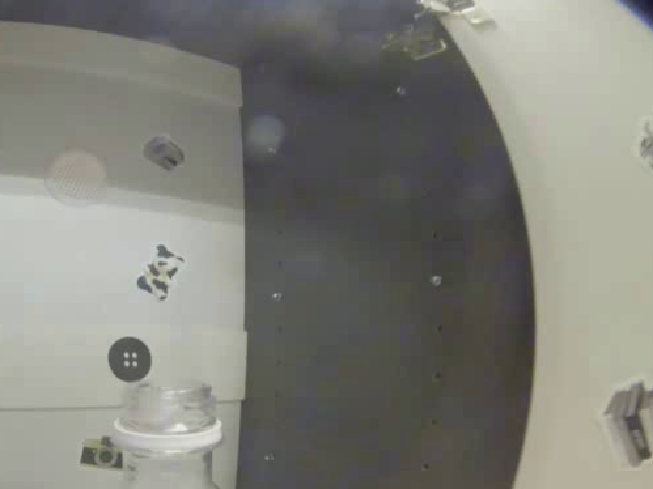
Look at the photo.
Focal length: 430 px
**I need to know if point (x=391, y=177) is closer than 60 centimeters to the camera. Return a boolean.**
true

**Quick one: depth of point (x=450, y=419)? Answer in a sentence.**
The range from the camera to point (x=450, y=419) is 24.3 centimeters.

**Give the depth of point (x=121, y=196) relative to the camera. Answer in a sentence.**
The depth of point (x=121, y=196) is 36.6 centimeters.

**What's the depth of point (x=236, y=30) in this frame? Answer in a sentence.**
The camera's distance to point (x=236, y=30) comes out to 43.8 centimeters.

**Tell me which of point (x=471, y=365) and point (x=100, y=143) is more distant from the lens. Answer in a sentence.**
In this photo, of point (x=471, y=365) and point (x=100, y=143), the more distant one is point (x=100, y=143).

